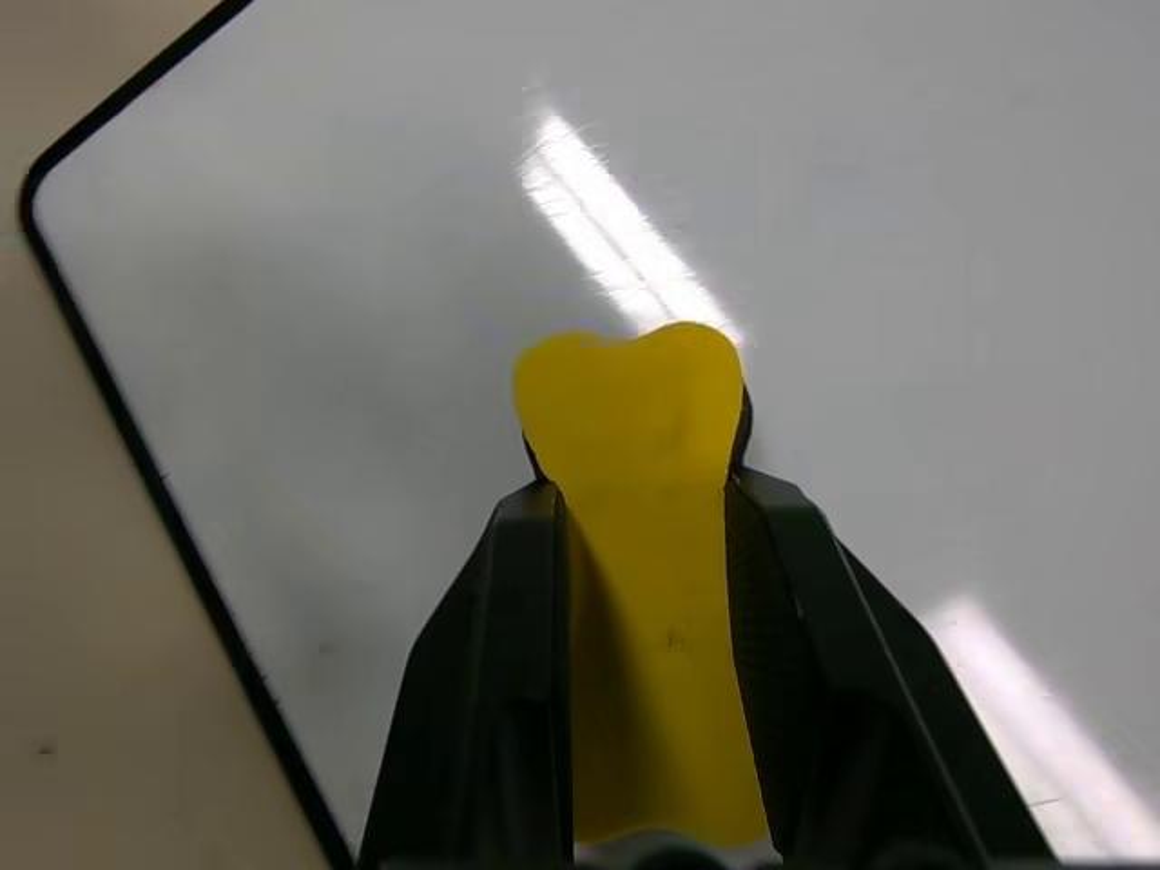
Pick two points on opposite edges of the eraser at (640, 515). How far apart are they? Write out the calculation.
Physical span ≈ 6.3 cm
Edges: (625, 340), (667, 830)
Apparent span = √((667 − 625)² + (830 − 340)²) = 492 px
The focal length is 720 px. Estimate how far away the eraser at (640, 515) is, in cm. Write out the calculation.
Distance = focal length × physical span ÷ apparent span = 720 × 6.3 ÷ 492 = 9.2 cm
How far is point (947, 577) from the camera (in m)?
0.101
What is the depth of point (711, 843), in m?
0.088
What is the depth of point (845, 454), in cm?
10.7
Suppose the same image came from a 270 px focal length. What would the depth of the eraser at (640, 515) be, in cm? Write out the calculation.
Distance = focal length × physical span ÷ apparent span = 270 × 6.3 ÷ 492 = 3.5 cm
